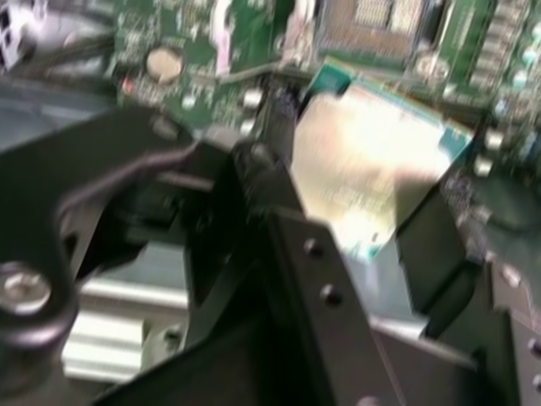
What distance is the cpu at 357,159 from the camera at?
5.7 inches.
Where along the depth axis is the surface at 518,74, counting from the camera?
11.7 inches.
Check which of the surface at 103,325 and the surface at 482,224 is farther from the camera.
The surface at 482,224.
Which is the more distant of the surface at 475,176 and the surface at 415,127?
The surface at 475,176.
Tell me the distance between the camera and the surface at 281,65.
12.5 inches.
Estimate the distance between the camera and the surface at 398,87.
12.6 inches.
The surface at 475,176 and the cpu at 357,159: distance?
9.1 inches.
